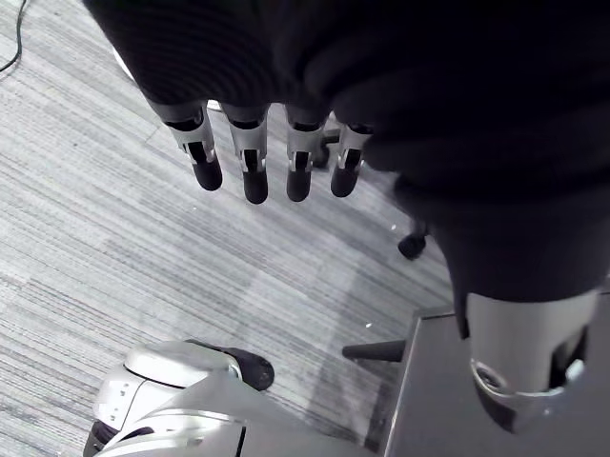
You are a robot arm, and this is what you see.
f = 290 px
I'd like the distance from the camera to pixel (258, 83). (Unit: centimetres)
6.8 cm.
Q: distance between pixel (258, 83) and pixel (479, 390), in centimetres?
9.5 cm.
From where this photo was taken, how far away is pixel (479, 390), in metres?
0.074 m.
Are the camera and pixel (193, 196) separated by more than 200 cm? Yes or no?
No.
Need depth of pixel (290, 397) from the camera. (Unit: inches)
23.1 in.
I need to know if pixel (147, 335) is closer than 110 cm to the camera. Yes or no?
Yes.
